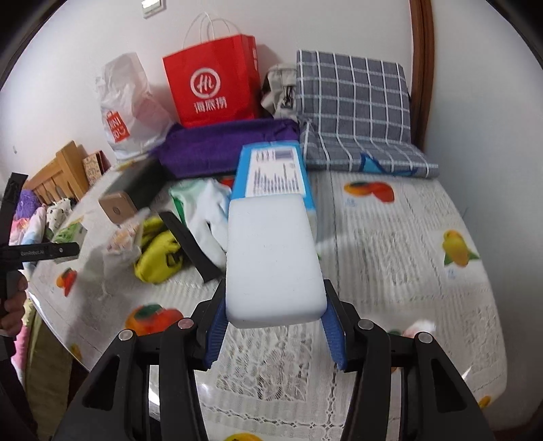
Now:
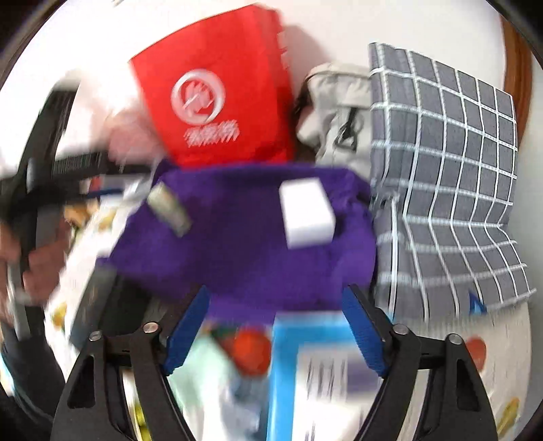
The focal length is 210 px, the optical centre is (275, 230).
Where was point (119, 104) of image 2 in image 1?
[151, 84]
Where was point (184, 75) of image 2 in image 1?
[197, 70]
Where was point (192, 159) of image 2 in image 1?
[195, 122]
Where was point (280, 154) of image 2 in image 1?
[249, 116]
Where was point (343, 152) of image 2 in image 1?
[285, 109]
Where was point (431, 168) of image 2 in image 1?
[331, 106]
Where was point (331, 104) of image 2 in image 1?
[279, 86]
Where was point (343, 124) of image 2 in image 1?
[285, 95]
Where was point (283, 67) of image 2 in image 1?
[255, 68]
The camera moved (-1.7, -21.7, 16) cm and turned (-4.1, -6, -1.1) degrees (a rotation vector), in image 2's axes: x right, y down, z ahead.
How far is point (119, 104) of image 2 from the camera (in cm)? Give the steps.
Match in image 1: (151, 84)
Lens distortion: too large to triangulate
Depth by eye ≈ 27.4 cm
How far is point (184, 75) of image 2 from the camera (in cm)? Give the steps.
Match in image 1: (197, 70)
Lens distortion: too large to triangulate
Depth by eye ≈ 21.4 cm
